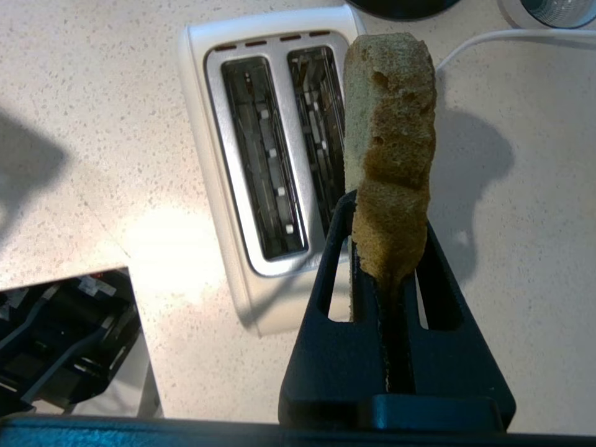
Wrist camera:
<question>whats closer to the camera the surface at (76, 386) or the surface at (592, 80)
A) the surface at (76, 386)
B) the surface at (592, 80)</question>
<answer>B)</answer>
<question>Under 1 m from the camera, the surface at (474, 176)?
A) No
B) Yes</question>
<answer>B)</answer>
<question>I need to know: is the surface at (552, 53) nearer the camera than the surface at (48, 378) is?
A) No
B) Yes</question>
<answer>B)</answer>
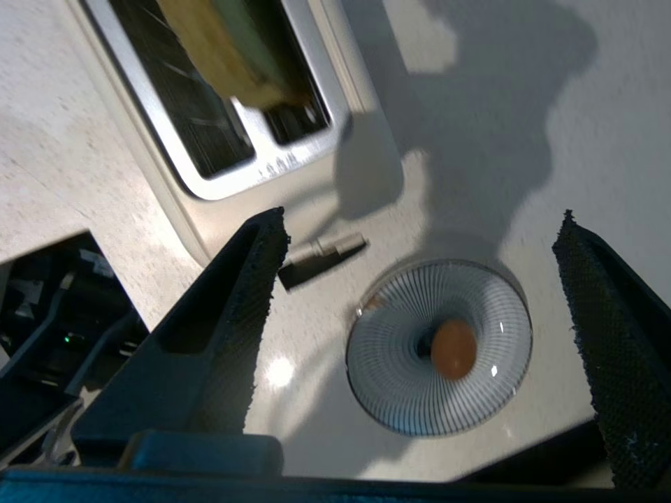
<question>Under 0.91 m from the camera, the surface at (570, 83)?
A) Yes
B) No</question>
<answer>A)</answer>
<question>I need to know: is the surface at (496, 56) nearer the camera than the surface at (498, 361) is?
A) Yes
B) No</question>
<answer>A)</answer>
